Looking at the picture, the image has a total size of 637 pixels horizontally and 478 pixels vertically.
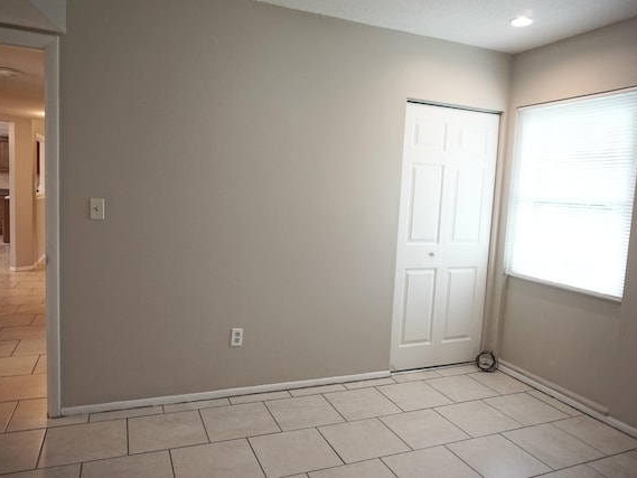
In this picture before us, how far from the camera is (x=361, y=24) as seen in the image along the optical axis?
10.6 feet

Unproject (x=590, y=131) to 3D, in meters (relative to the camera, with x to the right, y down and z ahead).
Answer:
(1.83, -0.72, 3.19)

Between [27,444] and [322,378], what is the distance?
70.6 inches

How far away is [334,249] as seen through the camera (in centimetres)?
335

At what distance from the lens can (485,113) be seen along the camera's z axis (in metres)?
3.80

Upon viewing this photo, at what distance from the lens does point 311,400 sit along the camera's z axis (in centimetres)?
317

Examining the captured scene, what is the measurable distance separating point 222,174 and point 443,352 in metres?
2.27

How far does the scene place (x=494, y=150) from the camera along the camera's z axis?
152 inches

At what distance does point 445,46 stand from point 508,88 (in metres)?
0.69

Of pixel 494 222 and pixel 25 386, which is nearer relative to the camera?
pixel 25 386

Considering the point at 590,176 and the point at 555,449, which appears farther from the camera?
the point at 590,176

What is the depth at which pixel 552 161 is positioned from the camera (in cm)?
347

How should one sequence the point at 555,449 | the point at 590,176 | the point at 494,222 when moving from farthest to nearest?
the point at 494,222
the point at 590,176
the point at 555,449

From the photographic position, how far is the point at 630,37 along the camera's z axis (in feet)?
9.53

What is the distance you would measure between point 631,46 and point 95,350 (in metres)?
3.73

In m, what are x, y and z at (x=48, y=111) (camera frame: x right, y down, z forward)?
(-1.47, -0.69, 2.62)

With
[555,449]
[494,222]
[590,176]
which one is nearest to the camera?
[555,449]

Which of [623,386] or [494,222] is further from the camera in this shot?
[494,222]

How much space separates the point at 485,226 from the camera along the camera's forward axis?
390 cm

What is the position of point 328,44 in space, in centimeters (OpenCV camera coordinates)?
(7, -129, 317)

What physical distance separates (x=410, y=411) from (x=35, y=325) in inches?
138

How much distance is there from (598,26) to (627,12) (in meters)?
0.25

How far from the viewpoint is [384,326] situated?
11.8 feet
